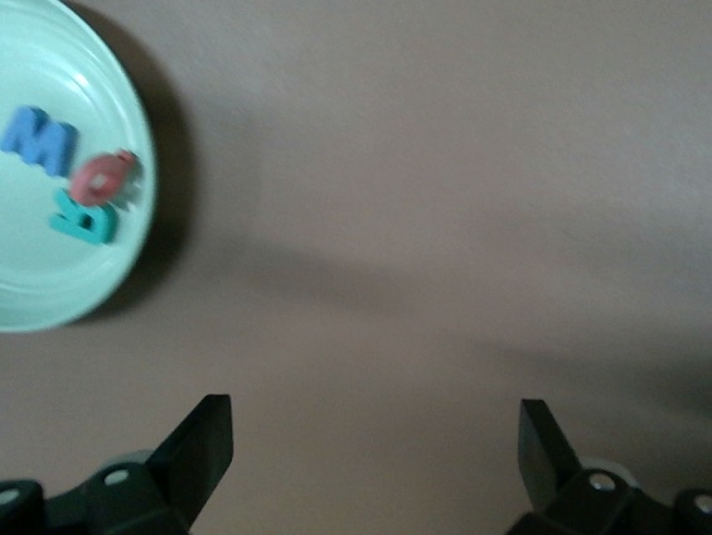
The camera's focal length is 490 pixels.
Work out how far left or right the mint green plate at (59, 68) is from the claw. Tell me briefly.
190 millimetres left or so.
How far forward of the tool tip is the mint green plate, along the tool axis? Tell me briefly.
127 millimetres forward.
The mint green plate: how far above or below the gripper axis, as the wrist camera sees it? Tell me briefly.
Target offset 149 millimetres up.
